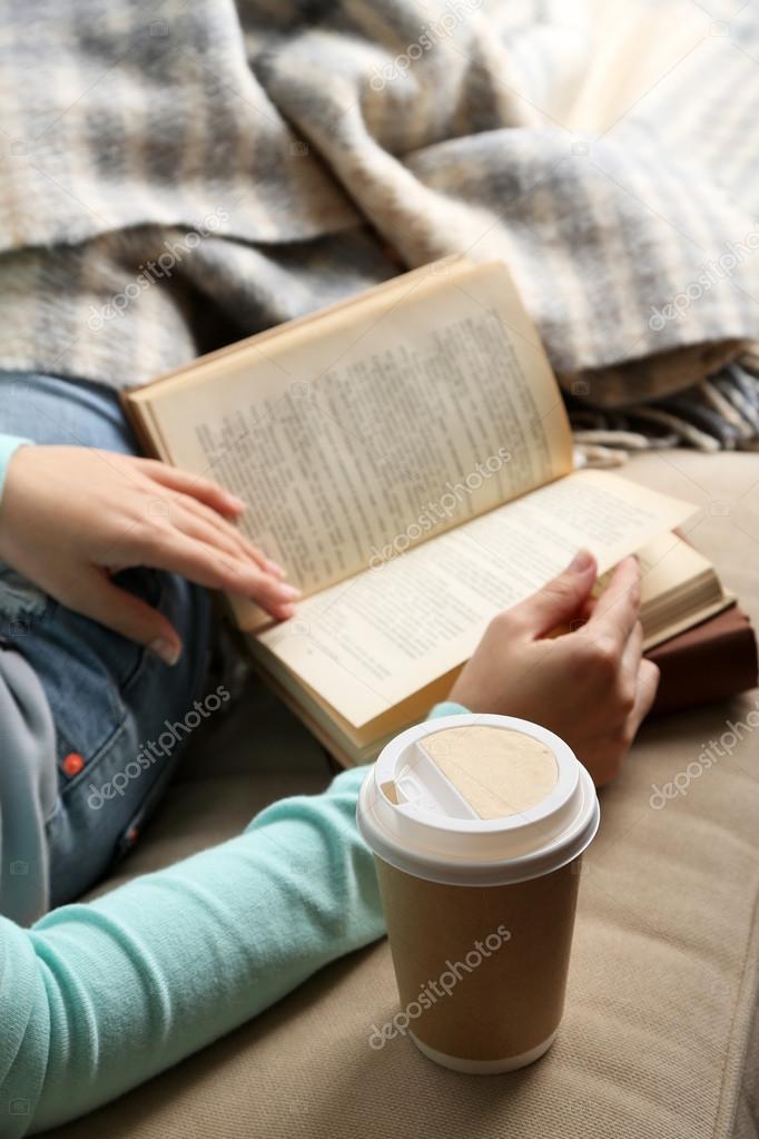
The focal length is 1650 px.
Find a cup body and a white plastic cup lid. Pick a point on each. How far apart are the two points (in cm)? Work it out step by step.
Cup body: pixel (481, 963), depth ~ 57.4 cm
White plastic cup lid: pixel (452, 822), depth ~ 54.8 cm
Difference in the image plane ~ 5.5 cm
Depth difference = 57.4 - 54.8 = 2.6 cm
Straight-line distance = sqrt(difference in the image plane**2 + depth difference**2) = sqrt(5.5**2 + 2.6**2) = 6.1 cm
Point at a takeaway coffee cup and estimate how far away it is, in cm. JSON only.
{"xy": [476, 883], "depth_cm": 54.6}
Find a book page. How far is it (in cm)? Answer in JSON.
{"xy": [460, 590], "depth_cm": 81.2}
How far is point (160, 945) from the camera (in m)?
0.629
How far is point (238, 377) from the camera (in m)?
0.854
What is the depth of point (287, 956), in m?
0.644
